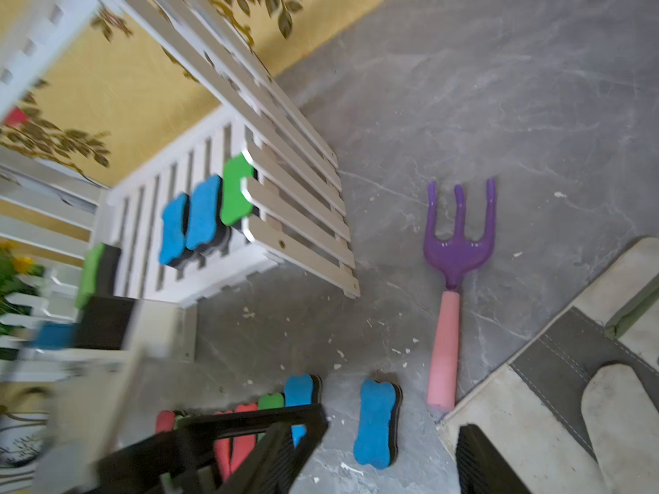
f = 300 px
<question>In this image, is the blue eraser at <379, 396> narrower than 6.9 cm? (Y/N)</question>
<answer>Y</answer>
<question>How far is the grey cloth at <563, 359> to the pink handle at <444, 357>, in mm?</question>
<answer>It comes to 96 mm.</answer>
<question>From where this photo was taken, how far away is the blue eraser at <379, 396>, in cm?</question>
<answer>29.6 cm.</answer>
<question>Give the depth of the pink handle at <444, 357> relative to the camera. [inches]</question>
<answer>I'd say 11.0 in.</answer>
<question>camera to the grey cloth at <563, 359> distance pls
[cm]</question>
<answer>Maybe 25.2 cm.</answer>
